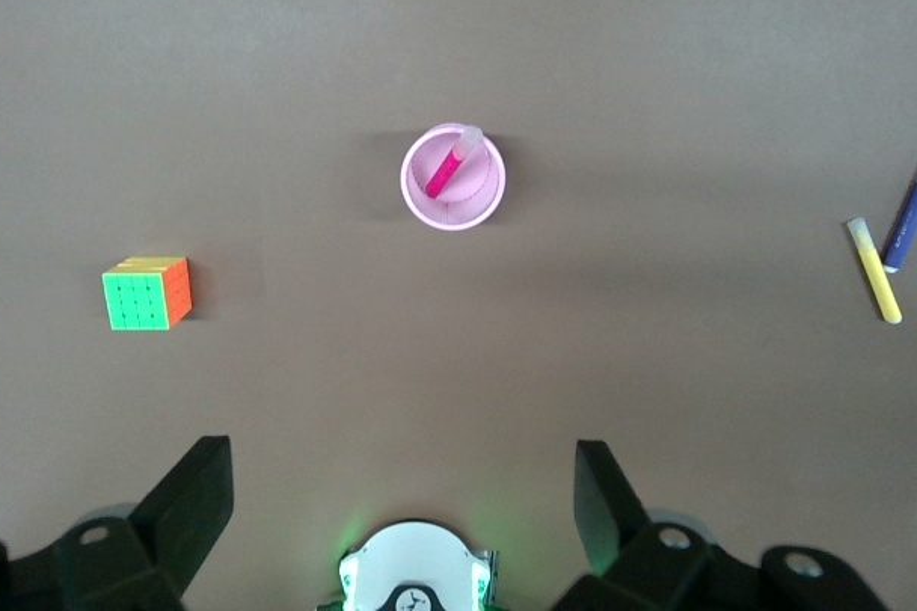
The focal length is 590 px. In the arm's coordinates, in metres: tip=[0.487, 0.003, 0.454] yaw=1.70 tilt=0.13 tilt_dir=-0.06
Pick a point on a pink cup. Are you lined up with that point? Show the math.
Pink cup: at (454, 210)
Where the gripper would land: (440, 221)
Offset right in the image ~ 0.014 m
Offset up in the image ~ 0.017 m
Image right, in the arm's axes = (cos(yaw), sin(yaw)) = (cos(1.70), sin(1.70)) = (-0.129, 0.992)
Image up, in the arm's axes = (-sin(yaw), cos(yaw)) = (-0.992, -0.129)
Move = offset right * image right + offset up * image up = 0.014 * (-0.129, 0.992) + 0.017 * (-0.992, -0.129) = (-0.019, 0.012) m
New position = tip + move = (0.487, 0.003) + (-0.019, 0.012) = (0.468, 0.015) m
Length of the move = sqrt((-0.019)**2 + 0.012**2) = 0.022 m
Lined up (within 0.02 m)? 0.022 >= 0.02, so no
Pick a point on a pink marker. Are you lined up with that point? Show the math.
Pink marker: at (471, 136)
Where the gripper would land: (440, 221)
Offset right in the image ~ 0.030 m
Offset up in the image ~ 0.088 m
Image right, in the arm's axes = (cos(yaw), sin(yaw)) = (cos(1.70), sin(1.70)) = (-0.129, 0.992)
Image up, in the arm's axes = (-sin(yaw), cos(yaw)) = (-0.992, -0.129)
Move = offset right * image right + offset up * image up = 0.030 * (-0.129, 0.992) + 0.088 * (-0.992, -0.129) = (-0.091, 0.018) m
New position = tip + move = (0.487, 0.003) + (-0.091, 0.018) = (0.396, 0.021) m
Length of the move = sqrt((-0.091)**2 + 0.018**2) = 0.093 m
Lined up (within 0.02 m)? 0.093 >= 0.02, so no
